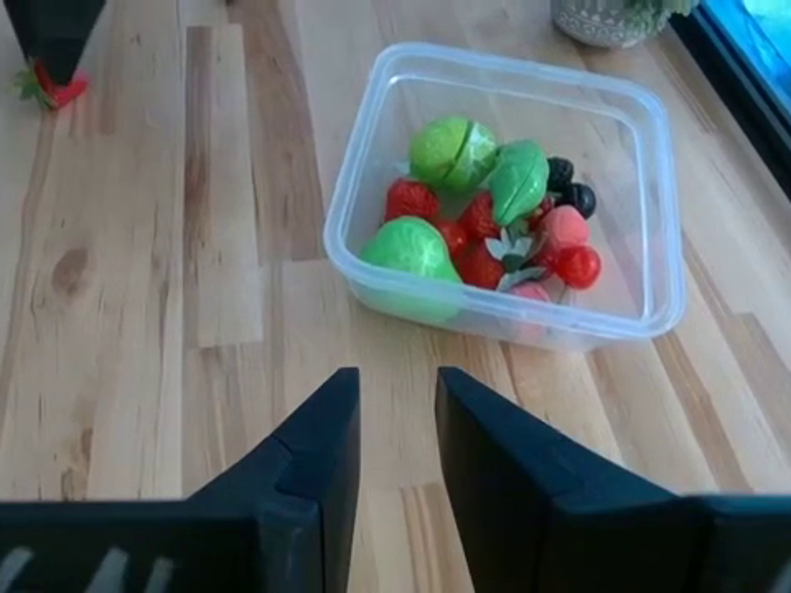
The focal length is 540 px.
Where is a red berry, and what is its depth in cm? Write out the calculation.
Pixel: (577, 262)
Endpoints: (552, 267), (600, 267)
Apparent size = 600 - 552 = 48 px
True size ≈ 2.6 cm
Depth = focal length * true size / apparent size = 540 * 2.6 / 48 = 29.2 cm
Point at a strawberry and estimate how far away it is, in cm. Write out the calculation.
Pixel: (412, 200)
Endpoints: (385, 200), (436, 198)
Apparent size = sqrt((436 - 385)^2 + (200 - 198)^2) = 51 px
True size ≈ 3.0 cm
Depth = focal length * true size / apparent size = 540 * 3.0 / 51 = 31.8 cm
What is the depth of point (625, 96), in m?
0.33
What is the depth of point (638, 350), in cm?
30.4
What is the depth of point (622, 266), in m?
0.33
